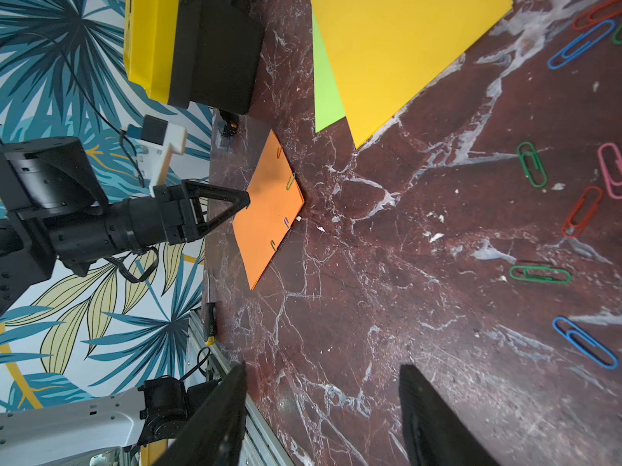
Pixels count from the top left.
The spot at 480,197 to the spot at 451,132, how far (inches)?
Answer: 2.1
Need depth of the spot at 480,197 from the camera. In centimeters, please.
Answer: 17.9
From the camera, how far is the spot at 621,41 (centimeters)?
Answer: 12.7
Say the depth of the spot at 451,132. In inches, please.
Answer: 7.7
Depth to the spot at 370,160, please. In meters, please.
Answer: 0.259
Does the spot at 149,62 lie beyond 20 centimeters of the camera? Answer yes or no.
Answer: yes
